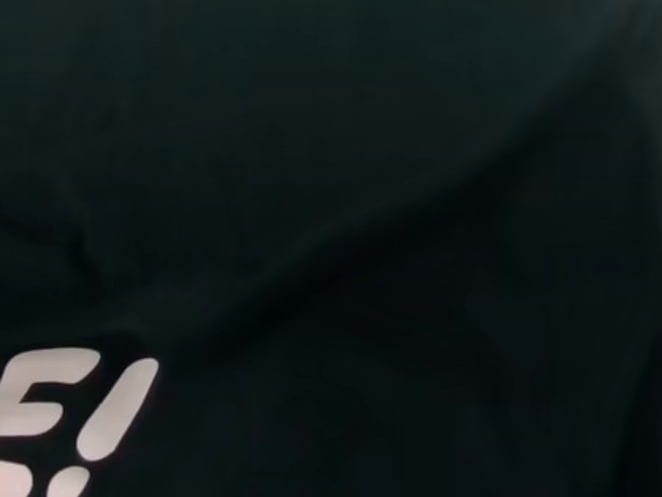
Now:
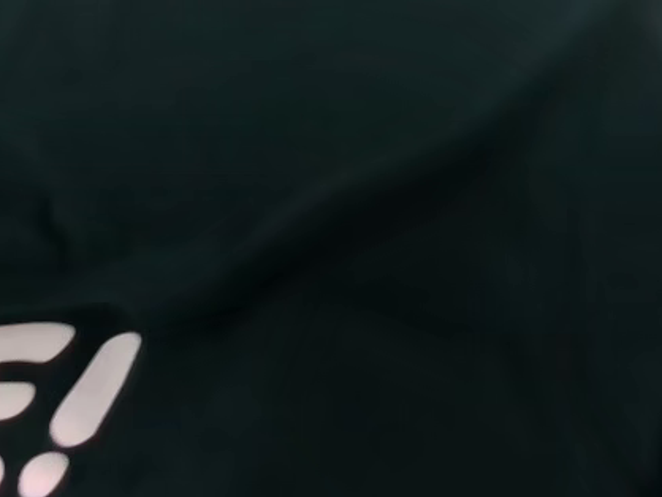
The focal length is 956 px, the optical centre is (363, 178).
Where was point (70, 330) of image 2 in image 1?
[96, 355]
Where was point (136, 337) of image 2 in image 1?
[155, 363]
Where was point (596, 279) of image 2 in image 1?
[568, 317]
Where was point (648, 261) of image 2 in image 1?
[616, 301]
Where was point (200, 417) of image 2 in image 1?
[208, 436]
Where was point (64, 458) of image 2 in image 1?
[86, 471]
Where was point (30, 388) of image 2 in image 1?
[59, 407]
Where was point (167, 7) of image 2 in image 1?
[196, 58]
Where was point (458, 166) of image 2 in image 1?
[450, 211]
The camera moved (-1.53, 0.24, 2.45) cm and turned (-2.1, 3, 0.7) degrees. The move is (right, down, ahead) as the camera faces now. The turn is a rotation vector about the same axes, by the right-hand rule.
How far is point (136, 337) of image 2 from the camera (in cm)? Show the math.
Match in image 1: (155, 363)
Lens distortion: small
With the camera's turn undone = (155, 363) rotated by (2.1, -3, -0.7) degrees = (106, 332)
Shift in x = 106 − 136 = -30 px
Pixels from centre = 106 − 363 = -257 px
Depth = (focal length × move right − pixels from centre × move ahead) / shift = (956 × (-1.53) − (-257) × 2.45) / (-30) = (-1462.68 − (-629.65)) / (-30) = -833.03 / (-30) = 27.8 cm
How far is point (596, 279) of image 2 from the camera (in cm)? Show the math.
Match in image 1: (568, 317)
Lens distortion: small
With the camera's turn undone = (568, 317) rotated by (2.1, -3, -0.7) degrees = (517, 278)
Shift in x = 517 − 596 = -79 px
Pixels from centre = 517 − 363 = 154 px
Depth = (focal length × move right − pixels from centre × move ahead) / shift = (956 × (-1.53) − 154 × 2.45) / (-79) = (-1462.68 − 377.3) / (-79) = -1839.98 / (-79) = 23.3 cm
